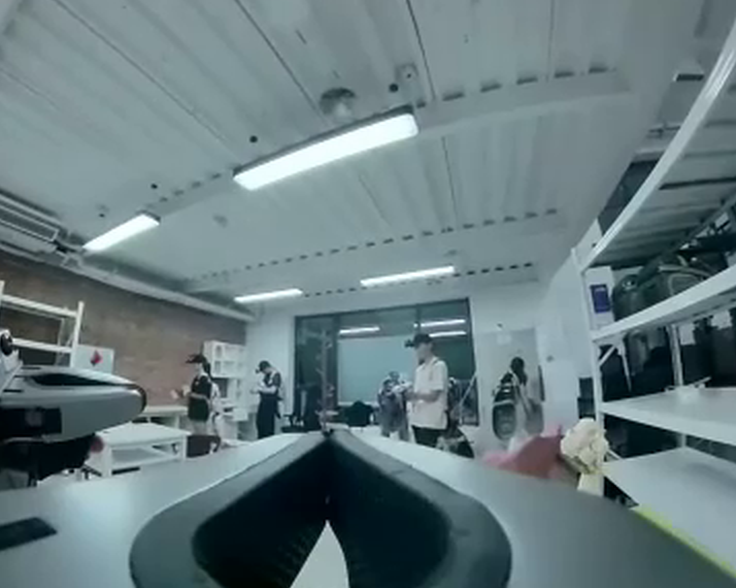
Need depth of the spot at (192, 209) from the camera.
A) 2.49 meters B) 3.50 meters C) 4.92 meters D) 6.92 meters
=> A
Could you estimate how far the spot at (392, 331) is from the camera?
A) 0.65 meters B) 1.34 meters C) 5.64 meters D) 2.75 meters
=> C
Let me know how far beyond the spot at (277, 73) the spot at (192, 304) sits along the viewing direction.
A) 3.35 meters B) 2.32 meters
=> A
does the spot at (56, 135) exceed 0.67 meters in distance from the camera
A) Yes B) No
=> A
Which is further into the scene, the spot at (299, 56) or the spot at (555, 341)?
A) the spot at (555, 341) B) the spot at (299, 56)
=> A
